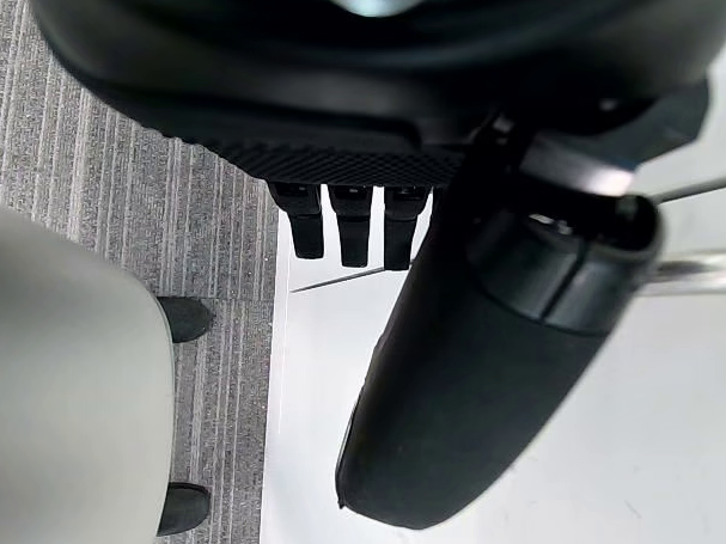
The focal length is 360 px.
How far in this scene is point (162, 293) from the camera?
0.563 metres

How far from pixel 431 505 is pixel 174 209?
0.611 m

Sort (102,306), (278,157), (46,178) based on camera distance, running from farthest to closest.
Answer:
(46,178) > (102,306) > (278,157)

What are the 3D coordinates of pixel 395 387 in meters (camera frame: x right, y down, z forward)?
(0.006, 0.021, 0.065)

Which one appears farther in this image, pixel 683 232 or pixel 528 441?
pixel 683 232

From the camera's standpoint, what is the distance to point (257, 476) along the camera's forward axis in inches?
23.23

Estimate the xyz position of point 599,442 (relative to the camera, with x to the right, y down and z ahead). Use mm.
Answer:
(75, 54, 106)

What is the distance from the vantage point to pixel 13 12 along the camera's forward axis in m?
0.520

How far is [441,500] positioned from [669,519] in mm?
65

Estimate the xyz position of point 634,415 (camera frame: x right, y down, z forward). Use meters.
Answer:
(0.079, 0.042, 0.097)

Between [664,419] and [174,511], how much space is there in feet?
2.111

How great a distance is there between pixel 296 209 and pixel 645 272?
10.5 centimetres

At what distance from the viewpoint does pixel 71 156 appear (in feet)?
1.770

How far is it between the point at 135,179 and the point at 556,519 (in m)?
0.651

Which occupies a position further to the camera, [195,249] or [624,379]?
[195,249]

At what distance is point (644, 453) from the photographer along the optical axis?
3.69 inches

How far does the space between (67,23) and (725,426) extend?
0.472 feet

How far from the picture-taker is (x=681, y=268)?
8.9 centimetres

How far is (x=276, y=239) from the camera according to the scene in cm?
64.2

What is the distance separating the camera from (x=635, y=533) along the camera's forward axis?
0.306ft

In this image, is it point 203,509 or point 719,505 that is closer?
point 719,505

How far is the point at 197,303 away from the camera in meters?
0.576

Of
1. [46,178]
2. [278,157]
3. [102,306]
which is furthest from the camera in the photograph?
[46,178]
